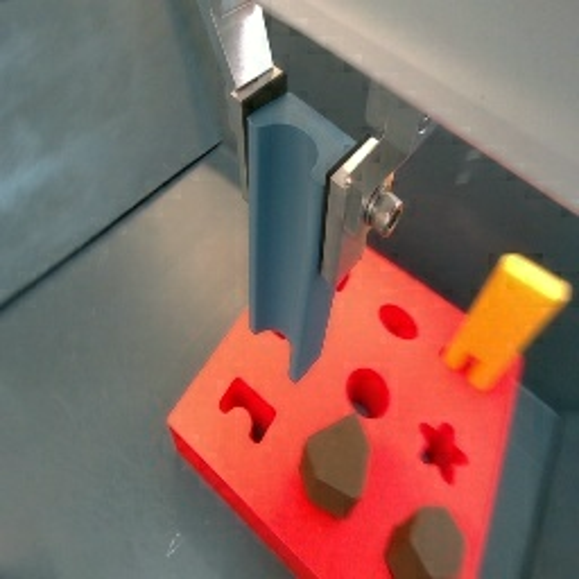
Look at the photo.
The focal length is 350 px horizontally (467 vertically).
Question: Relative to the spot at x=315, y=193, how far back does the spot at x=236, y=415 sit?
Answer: 0.171 m

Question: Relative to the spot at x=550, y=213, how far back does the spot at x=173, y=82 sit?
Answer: 0.175 m

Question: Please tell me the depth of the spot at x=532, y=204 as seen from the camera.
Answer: 0.310 m

